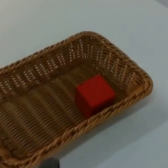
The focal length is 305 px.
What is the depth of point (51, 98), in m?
0.56
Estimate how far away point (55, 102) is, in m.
0.56
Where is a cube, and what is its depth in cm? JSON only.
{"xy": [95, 95], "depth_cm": 49.9}
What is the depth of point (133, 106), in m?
0.57
